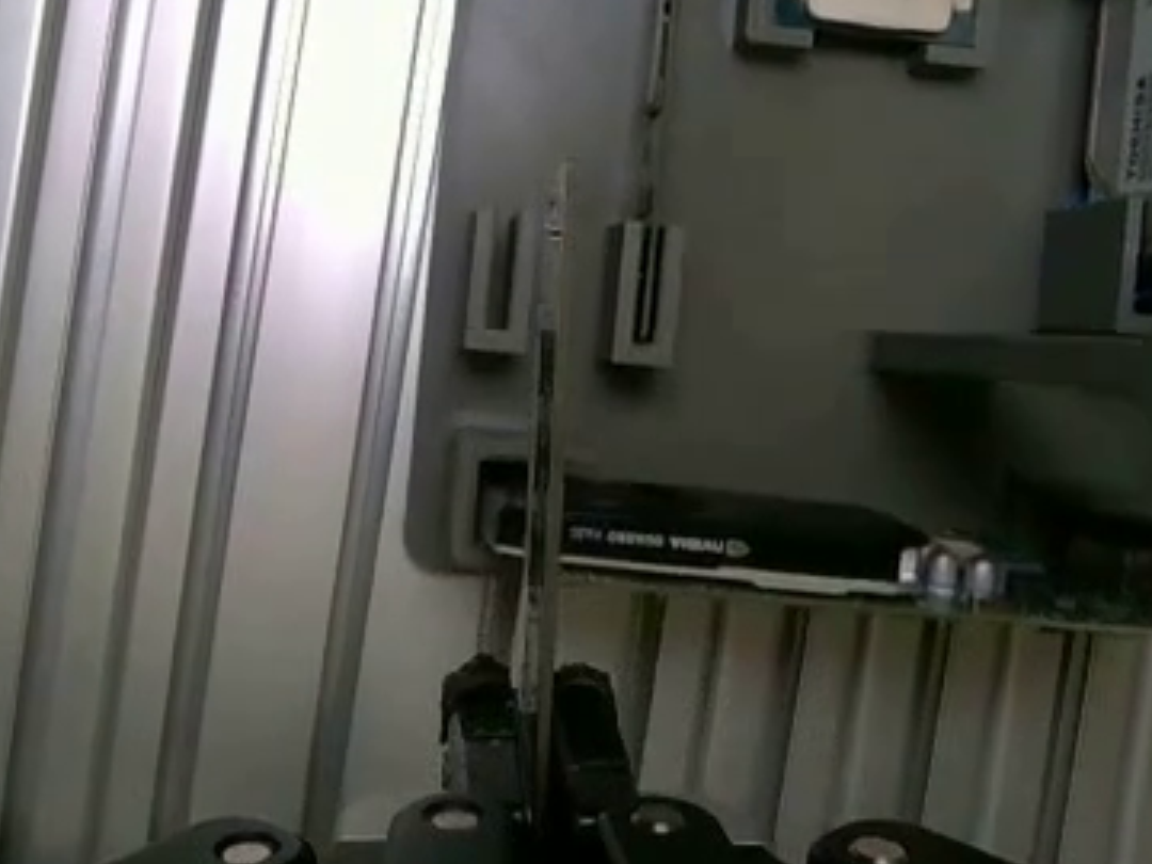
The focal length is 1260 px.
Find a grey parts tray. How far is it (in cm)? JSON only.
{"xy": [856, 184], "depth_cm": 32.9}
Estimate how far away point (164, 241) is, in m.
0.330
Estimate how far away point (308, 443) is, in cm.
33.2
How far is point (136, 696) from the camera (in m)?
0.329
